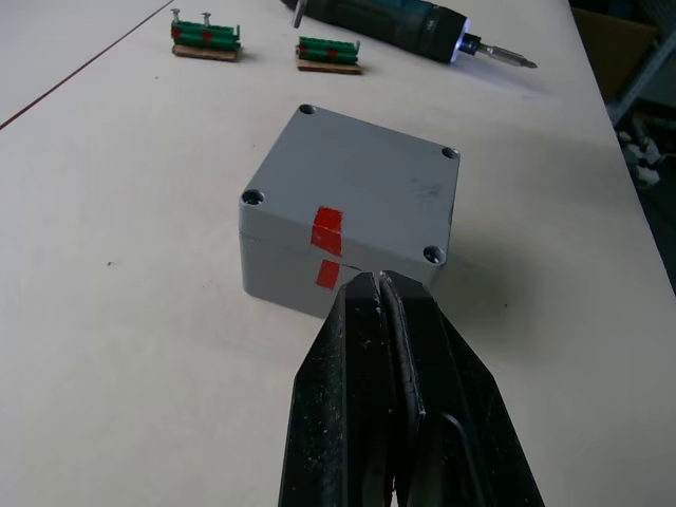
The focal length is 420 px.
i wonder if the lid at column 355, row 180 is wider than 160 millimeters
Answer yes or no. No
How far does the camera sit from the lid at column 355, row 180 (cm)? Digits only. 16.5
